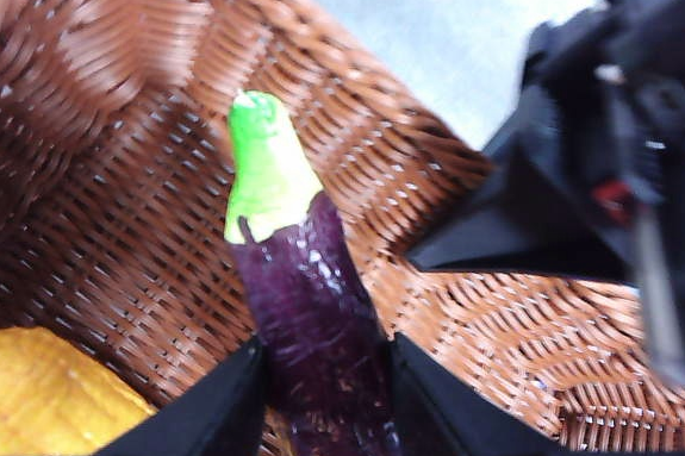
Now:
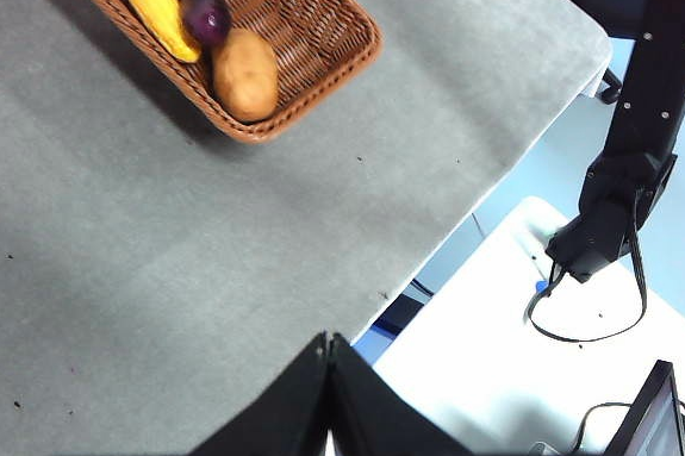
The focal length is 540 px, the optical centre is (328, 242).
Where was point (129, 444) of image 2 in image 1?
out of view
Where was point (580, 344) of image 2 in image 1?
out of view
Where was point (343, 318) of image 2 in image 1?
out of view
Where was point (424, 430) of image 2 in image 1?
on the gripper
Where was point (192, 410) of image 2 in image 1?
out of view
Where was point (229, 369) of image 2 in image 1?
out of view
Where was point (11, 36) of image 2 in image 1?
out of view
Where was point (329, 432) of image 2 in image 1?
on the gripper
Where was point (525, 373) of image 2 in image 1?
out of view
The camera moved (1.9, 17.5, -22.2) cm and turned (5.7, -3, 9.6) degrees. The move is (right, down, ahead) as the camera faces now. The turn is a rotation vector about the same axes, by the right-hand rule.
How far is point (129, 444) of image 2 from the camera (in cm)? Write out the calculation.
Match in image 1: out of view, so can't triangulate
Estimated depth ≈ 41.0 cm
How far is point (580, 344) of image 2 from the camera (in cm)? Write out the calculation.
Match in image 1: out of view, so can't triangulate
Estimated depth ≈ 56.0 cm
